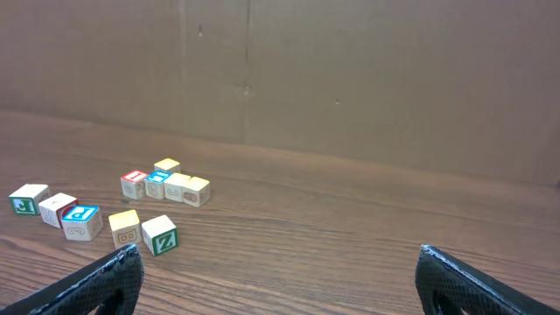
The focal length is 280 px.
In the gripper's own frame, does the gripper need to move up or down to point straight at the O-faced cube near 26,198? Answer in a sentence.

It's down in the gripper's frame.

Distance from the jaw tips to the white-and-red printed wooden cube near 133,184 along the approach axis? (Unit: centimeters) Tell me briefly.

28.7 cm forward.

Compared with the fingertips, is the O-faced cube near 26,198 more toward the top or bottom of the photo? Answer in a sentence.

The O-faced cube near 26,198 is closer to the top edge than the fingertips.

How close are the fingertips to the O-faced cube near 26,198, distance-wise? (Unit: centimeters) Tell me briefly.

42.2 cm in a straight line.

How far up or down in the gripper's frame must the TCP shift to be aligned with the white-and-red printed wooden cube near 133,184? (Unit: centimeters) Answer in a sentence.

Go 13.9 cm down.

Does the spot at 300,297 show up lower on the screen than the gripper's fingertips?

Yes.

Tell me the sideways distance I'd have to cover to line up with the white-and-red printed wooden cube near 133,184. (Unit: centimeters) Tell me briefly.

21.4 cm left, roughly.

